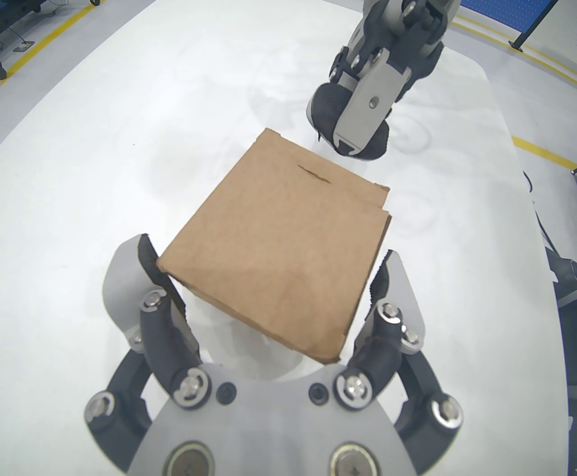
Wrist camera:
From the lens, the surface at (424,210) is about 222 millimeters away.
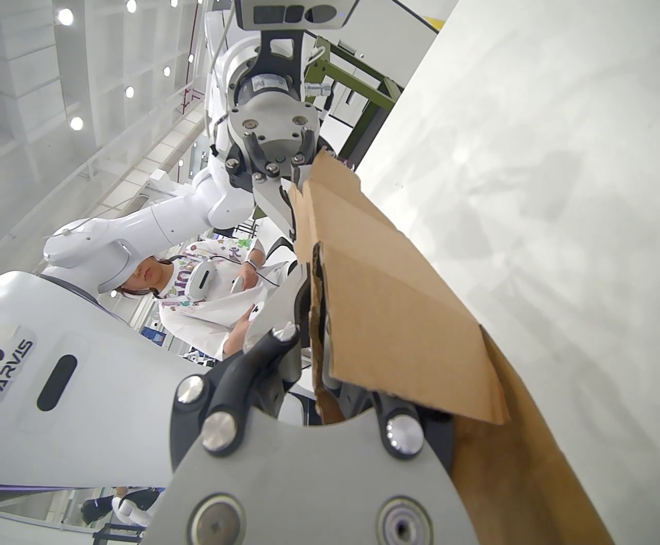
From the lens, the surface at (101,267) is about 442 millimeters away.
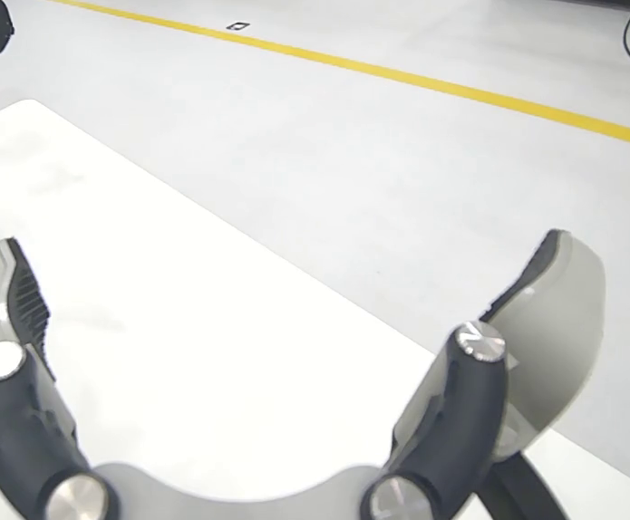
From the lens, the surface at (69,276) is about 430 millimeters away.
